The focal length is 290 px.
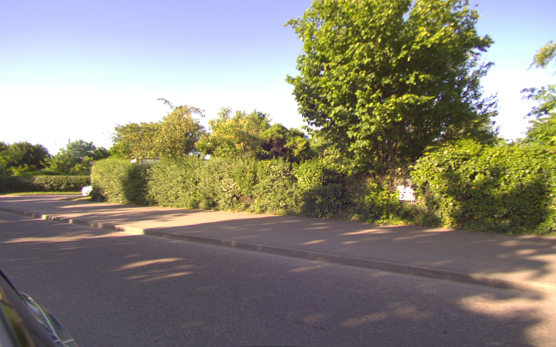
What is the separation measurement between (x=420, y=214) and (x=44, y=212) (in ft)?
43.8

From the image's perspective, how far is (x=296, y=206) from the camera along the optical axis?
9719 millimetres

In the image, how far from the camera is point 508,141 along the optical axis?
6.62 m

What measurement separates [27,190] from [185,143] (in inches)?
935

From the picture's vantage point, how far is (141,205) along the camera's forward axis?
1280cm

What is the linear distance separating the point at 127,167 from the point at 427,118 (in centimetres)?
1309

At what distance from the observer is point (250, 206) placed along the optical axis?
34.4ft

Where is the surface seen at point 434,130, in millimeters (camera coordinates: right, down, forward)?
(5288, -1329, 9486)

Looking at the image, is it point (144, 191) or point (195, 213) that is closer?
point (195, 213)

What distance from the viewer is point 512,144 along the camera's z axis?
6585 millimetres

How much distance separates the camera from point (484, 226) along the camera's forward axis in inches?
253

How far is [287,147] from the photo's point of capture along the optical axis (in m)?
14.5

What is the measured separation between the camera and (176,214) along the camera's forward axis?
9.67 m

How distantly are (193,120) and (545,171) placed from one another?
10849 mm

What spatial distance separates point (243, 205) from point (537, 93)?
371 inches

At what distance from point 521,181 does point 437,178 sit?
1.64 meters

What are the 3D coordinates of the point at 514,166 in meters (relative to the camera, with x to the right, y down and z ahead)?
(5.46, -0.13, 6.55)

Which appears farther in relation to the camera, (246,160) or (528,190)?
(246,160)

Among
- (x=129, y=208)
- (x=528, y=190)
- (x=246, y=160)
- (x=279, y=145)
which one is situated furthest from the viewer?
(x=279, y=145)

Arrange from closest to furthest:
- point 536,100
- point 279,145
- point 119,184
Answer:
point 536,100 < point 279,145 < point 119,184

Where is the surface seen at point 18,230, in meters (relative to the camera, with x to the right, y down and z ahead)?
(-6.96, 1.55, 7.89)

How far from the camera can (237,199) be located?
1067cm

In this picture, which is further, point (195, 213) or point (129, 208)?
point (129, 208)
